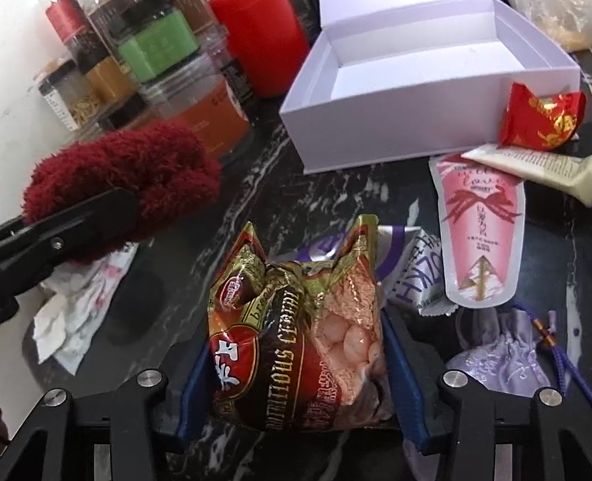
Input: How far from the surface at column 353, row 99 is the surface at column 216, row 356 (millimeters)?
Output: 184
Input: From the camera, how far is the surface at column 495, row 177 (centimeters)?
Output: 17
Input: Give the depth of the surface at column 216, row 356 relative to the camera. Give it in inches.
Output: 4
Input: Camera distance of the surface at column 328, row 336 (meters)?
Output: 0.09
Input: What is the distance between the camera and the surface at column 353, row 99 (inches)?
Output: 8
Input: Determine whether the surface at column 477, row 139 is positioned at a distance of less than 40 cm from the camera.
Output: Yes
